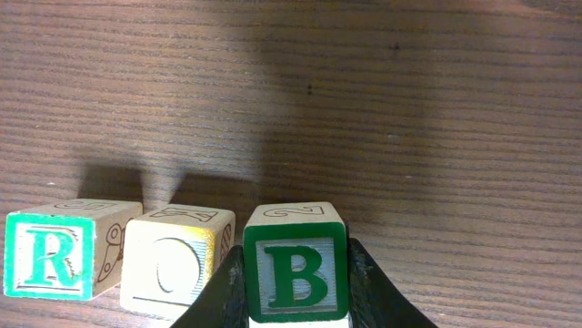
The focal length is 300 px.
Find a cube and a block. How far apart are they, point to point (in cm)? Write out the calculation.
Cube: pixel (180, 237), depth ≈ 9.3 cm
Block: pixel (294, 238), depth ≈ 8.4 cm
Offset in the image plane ≈ 3.6 cm
Depth offset = 9.3 - 8.4 = 0.9 cm
Total distance = √(offset in the image plane² + depth offset²) = √(3.6² + 0.9²) = 3.7 cm
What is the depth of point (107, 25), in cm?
12.3
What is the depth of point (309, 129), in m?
0.12
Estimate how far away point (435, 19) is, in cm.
11.7
